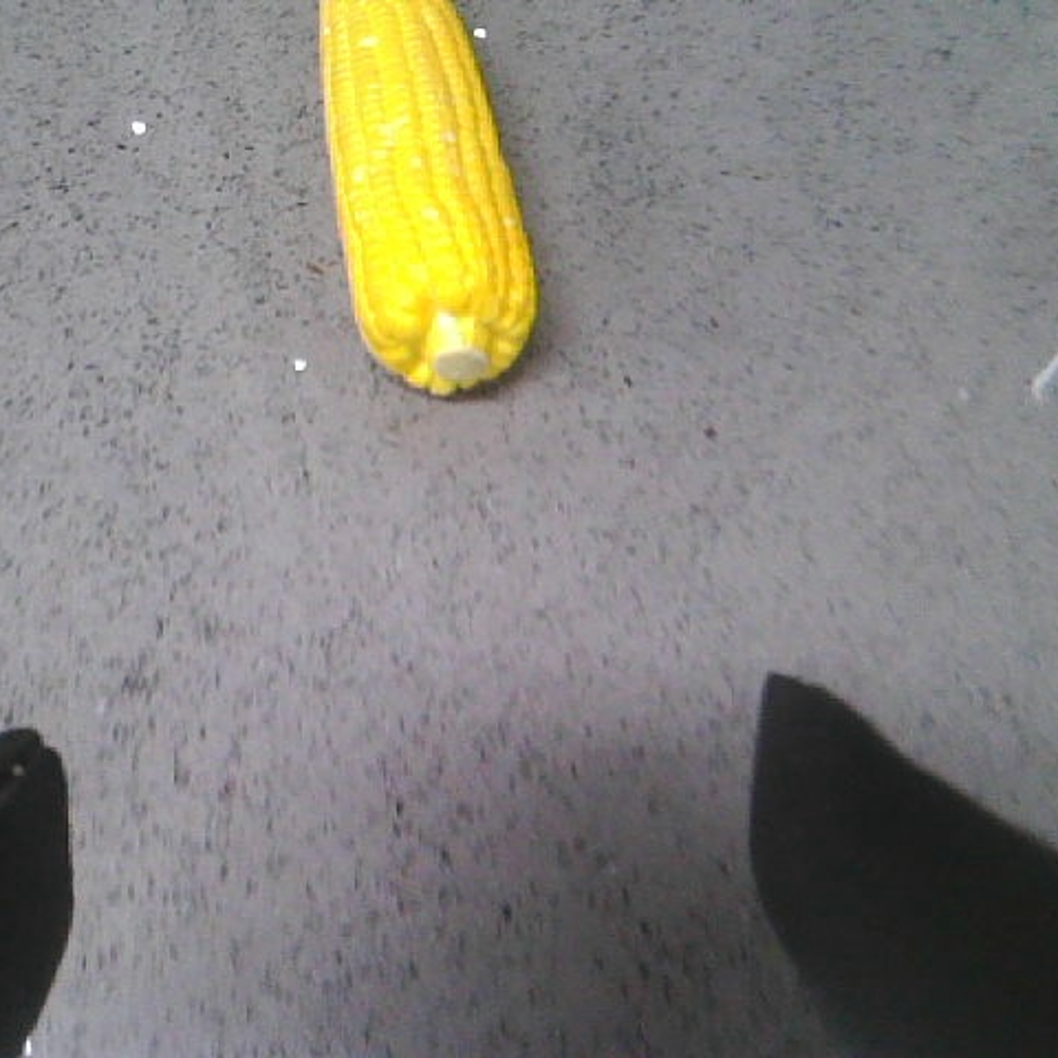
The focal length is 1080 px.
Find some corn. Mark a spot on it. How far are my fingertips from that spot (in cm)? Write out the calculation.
Where the fingertips would meet: pixel (424, 801), depth ≈ 11.7 cm
Corn: pixel (426, 197), depth ≈ 28.4 cm
Forward = object depth − fingertip depth = 28.4 − 11.7 = 16.7 cm
Right of the fingertips ≈ 0.5 cm
Down from the fingertips ≈ -11.2 cm
Total distance = √(forward² + right² + down²) = √(16.7² + 0.5² + (-11.2)²) = 20.1 cm
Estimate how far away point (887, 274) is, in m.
0.333
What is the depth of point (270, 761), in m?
0.267
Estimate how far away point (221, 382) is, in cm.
31.4
